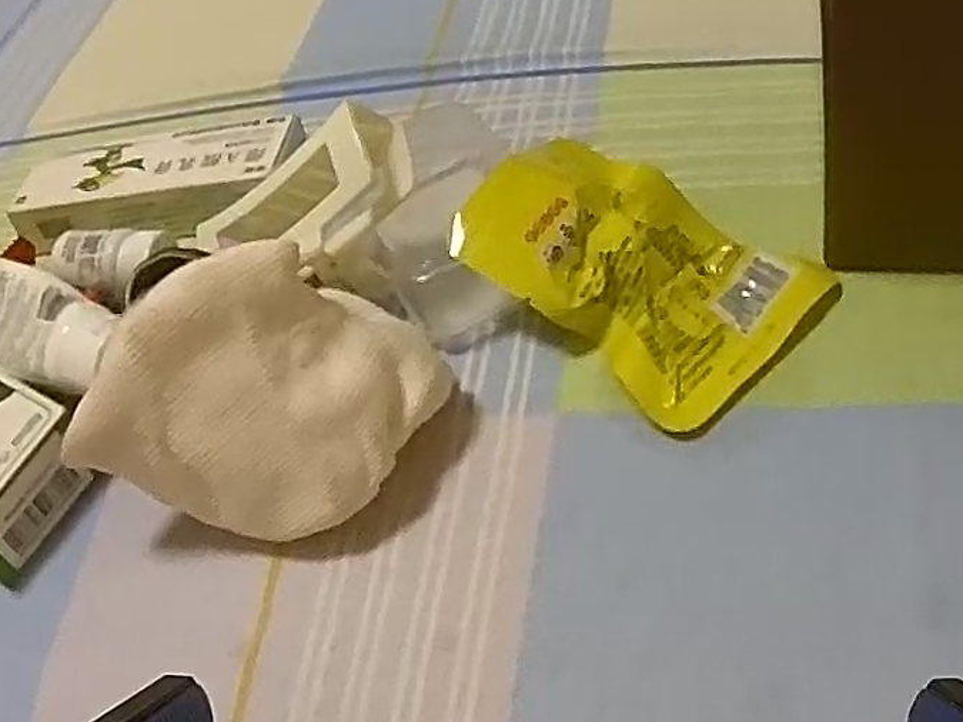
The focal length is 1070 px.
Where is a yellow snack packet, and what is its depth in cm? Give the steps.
Location: (605, 246)
Endpoints: (512, 155), (763, 364)
Apparent size = √((763 - 512)² + (364 - 155)²) = 327 px
Physical size ≈ 10.4 cm
Depth = focal length × physical size / apparent size = 1070 × 10.4 / 327 = 34.0 cm
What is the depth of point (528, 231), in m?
0.325
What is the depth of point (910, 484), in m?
0.288
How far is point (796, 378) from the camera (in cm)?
31.5
